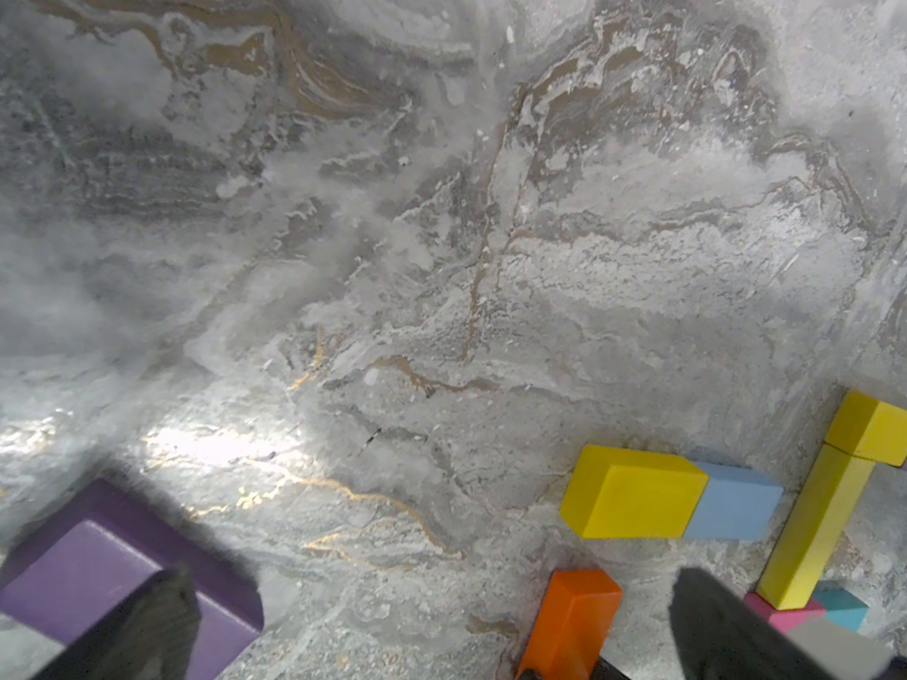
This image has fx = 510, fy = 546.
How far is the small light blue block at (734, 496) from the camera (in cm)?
23.4
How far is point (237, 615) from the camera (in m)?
0.141
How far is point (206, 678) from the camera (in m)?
0.143
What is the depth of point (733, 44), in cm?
17.3
